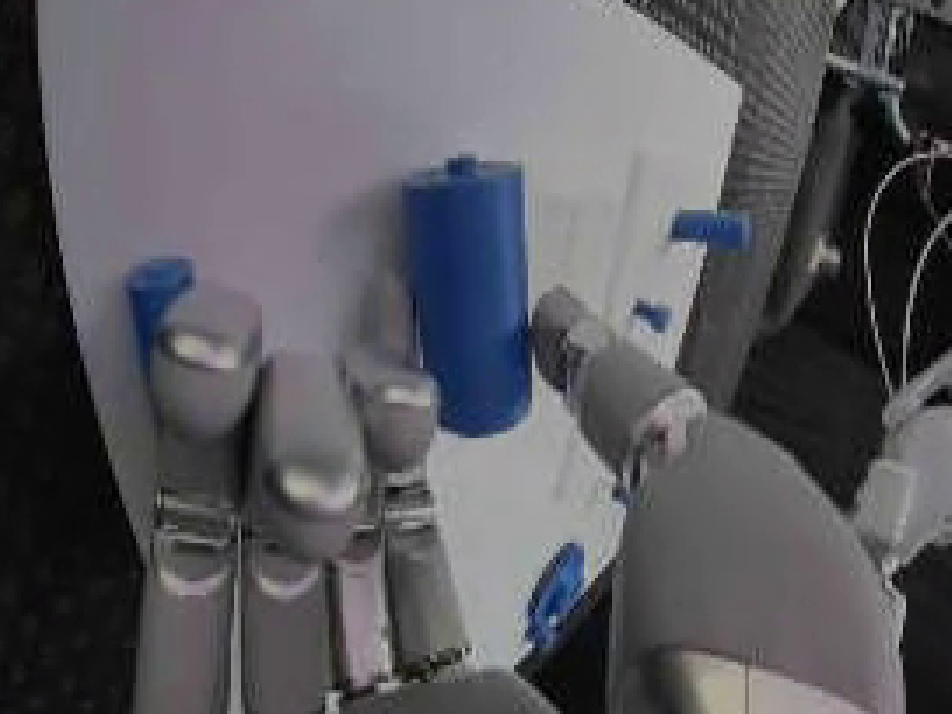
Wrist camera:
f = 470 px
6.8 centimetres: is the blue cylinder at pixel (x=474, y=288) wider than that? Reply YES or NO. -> NO
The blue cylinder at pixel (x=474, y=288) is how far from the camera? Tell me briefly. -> The blue cylinder at pixel (x=474, y=288) has a depth from the camera of 0.123 metres.
